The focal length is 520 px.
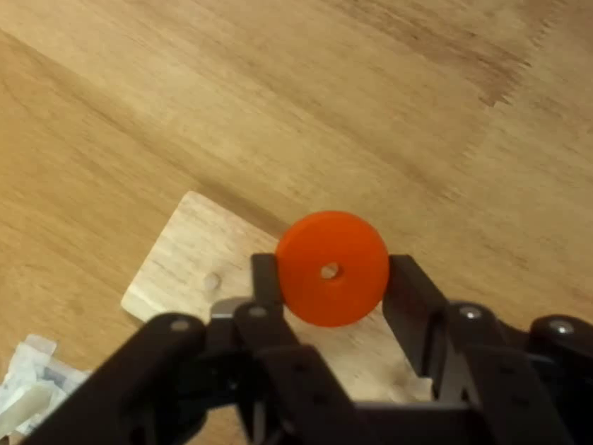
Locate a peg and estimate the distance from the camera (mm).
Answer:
[211, 281], 197 mm

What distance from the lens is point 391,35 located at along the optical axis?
229mm

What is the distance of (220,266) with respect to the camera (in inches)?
7.81

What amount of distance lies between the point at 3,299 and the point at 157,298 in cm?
6.6

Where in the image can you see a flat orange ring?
(333, 297)

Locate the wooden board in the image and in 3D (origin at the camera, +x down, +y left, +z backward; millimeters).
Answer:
(184,255), at (13, 43, -198)

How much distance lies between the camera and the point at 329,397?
0.09 meters

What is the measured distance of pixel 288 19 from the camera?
22.5 cm

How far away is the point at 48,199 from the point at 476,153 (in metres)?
0.18

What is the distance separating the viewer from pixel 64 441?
0.08m

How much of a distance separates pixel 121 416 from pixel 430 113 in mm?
182

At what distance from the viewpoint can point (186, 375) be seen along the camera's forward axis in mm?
110

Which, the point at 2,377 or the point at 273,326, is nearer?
the point at 273,326

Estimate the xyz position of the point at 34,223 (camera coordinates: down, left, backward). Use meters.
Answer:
(0.001, 0.109, -0.204)

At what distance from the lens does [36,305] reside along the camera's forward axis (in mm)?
201

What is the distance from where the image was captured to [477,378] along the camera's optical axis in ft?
0.32

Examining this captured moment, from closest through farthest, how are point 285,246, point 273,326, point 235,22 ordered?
point 273,326 < point 285,246 < point 235,22

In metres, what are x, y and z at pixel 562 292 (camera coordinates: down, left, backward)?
(0.028, -0.106, -0.223)

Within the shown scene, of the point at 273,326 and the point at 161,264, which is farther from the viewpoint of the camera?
the point at 161,264

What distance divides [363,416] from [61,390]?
0.498 ft
